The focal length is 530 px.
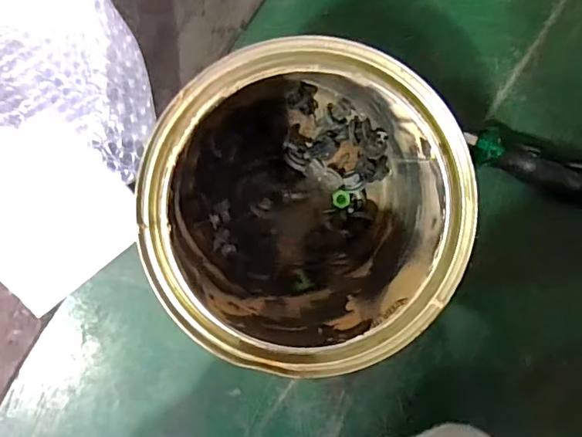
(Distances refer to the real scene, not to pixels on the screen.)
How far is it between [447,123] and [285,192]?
6.20 inches

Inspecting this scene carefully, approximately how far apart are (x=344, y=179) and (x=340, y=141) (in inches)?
1.10

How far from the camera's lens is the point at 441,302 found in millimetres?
257

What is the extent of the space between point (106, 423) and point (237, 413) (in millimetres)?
103

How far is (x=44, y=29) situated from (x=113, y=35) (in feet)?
0.173

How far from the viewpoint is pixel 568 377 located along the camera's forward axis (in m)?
0.440

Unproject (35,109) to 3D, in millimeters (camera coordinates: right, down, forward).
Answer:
(-165, -71, 340)

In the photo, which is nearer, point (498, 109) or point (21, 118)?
point (21, 118)

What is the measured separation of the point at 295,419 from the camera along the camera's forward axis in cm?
42.0

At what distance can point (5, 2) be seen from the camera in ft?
1.106

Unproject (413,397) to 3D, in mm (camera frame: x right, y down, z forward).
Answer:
(99, 144, 423)

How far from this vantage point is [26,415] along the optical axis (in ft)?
1.319

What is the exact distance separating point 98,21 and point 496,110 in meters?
0.283

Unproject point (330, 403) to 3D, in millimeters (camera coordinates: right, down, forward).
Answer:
(32, 148, 421)

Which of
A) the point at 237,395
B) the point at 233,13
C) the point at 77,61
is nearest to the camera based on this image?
the point at 77,61

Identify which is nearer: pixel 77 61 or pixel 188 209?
pixel 77 61

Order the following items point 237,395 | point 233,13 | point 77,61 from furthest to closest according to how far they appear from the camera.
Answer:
point 237,395
point 233,13
point 77,61

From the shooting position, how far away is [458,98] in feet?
1.303

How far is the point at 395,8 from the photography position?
38.3 centimetres

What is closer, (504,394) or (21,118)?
(21,118)

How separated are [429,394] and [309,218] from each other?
0.174 metres

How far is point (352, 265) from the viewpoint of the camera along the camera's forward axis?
39.3cm

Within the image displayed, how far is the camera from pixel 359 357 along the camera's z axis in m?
0.261
